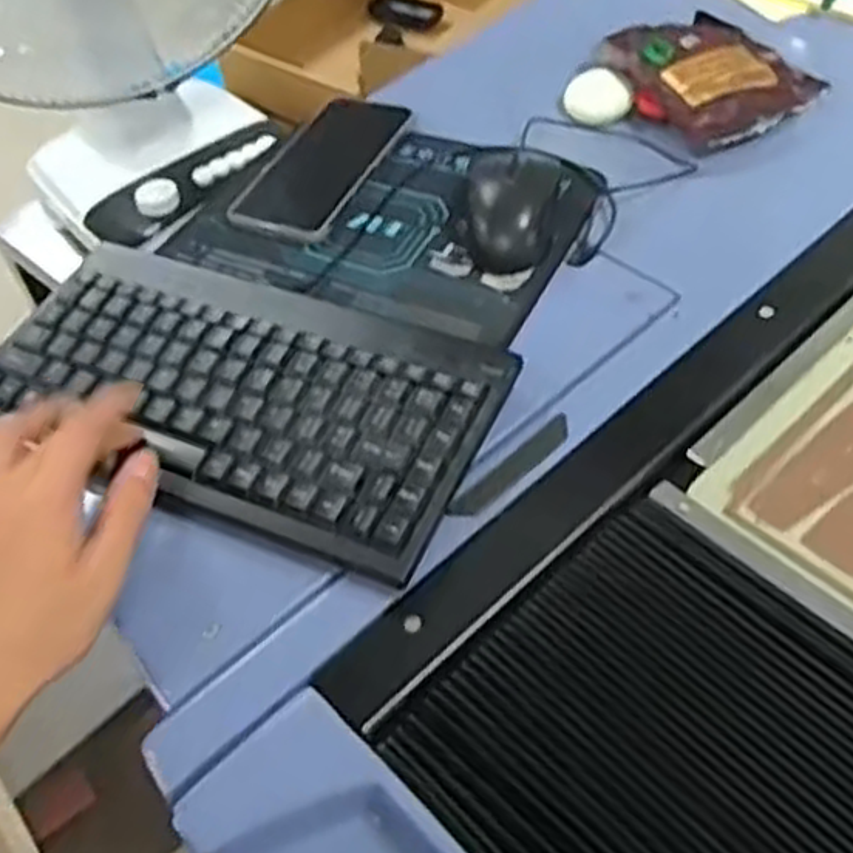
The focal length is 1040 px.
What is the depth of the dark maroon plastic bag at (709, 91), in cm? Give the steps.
Endpoints: (591, 62), (828, 86)
Actual span ≈ 18.7 cm
Apparent span = √((828 - 591)² + (86 - 62)²) = 238 px
Distance = focal length · actual span / apparent span = 1040 · 18.7 / 238 = 81.7 cm
